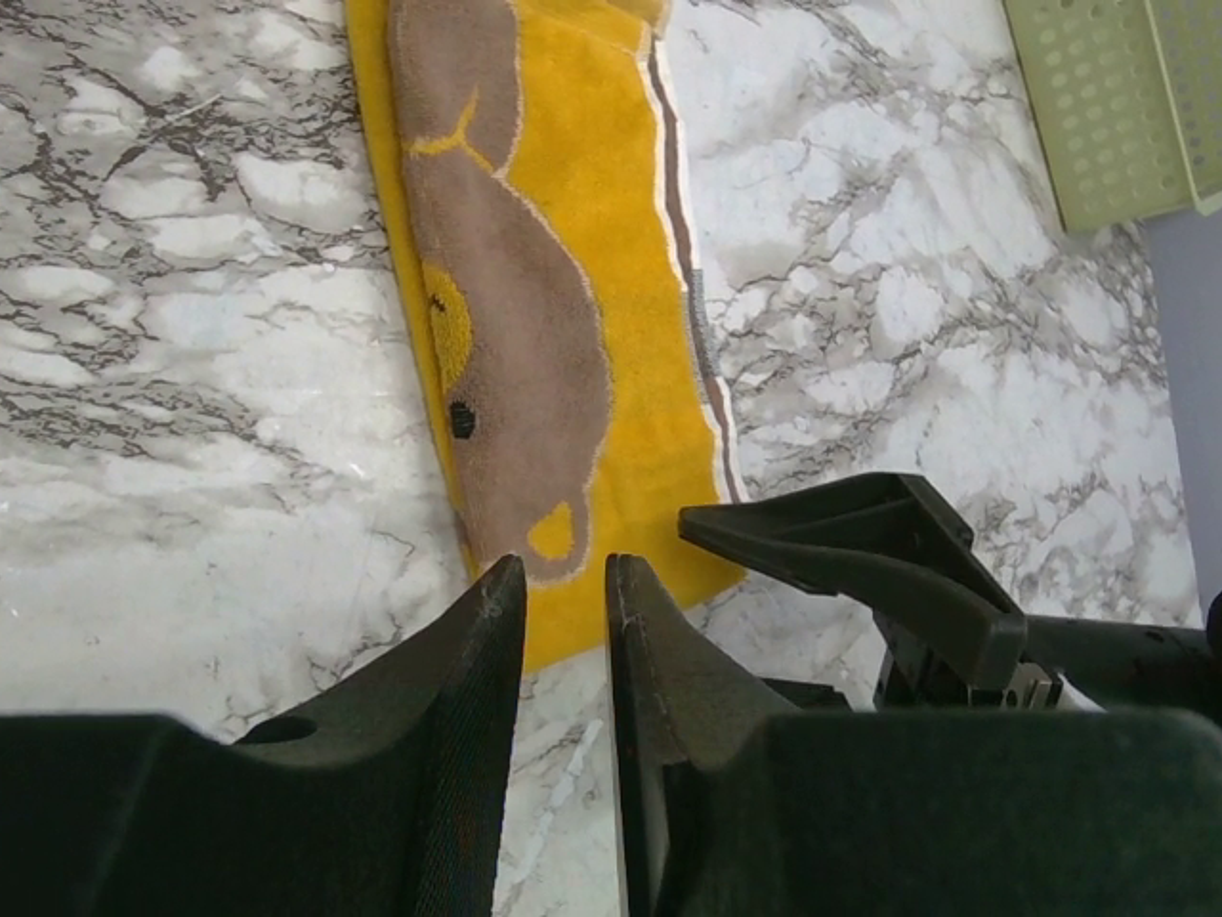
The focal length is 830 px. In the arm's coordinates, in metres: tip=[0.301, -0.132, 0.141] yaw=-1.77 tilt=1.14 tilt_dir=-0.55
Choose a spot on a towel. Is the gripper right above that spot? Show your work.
Towel: at (522, 125)
Going straight down, the gripper lands at: (319, 581)
Offset right in the picture ≈ 0.056 m
Offset up in the picture ≈ 0.160 m
Picture right, in the arm's axes = (cos(yaw), sin(yaw)) = (cos(-1.77), sin(-1.77)) = (-0.198, -0.980)
Picture up, in the arm's axes = (-sin(yaw), cos(yaw)) = (0.980, -0.198)
Move = offset right × picture right + offset up × picture up = 0.056 × (-0.198, -0.980) + 0.160 × (0.980, -0.198) = (0.146, -0.087) m
New position = tip + move = (0.301, -0.132) + (0.146, -0.087) = (0.447, -0.219) m
Length of the move = √(0.146² + (-0.087)²) = 0.170 m
Lined up (within 0.02 m)? 0.170 ≥ 0.02, so no
